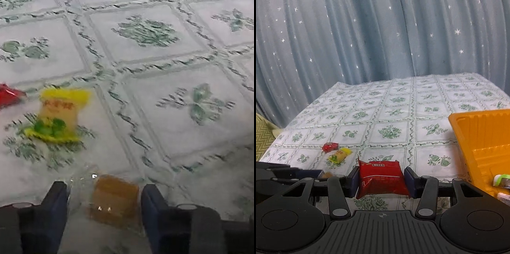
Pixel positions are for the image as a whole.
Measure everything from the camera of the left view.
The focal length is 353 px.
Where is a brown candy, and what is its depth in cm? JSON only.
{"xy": [111, 200], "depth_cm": 15.1}
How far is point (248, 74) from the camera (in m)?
0.255
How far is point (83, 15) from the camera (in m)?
0.297
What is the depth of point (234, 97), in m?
0.236
